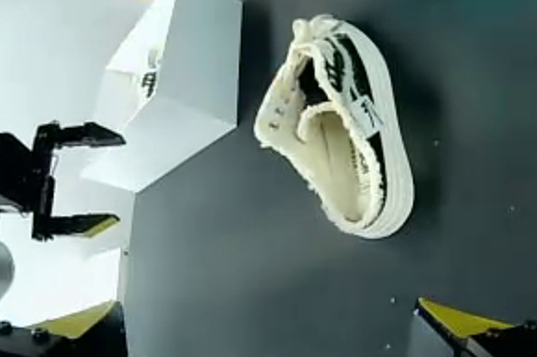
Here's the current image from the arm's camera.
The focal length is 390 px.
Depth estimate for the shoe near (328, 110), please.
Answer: 33.7 cm
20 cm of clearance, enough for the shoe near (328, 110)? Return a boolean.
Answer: True
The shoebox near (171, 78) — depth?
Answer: 53.4 cm
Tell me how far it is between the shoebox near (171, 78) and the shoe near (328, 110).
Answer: 28.6 cm
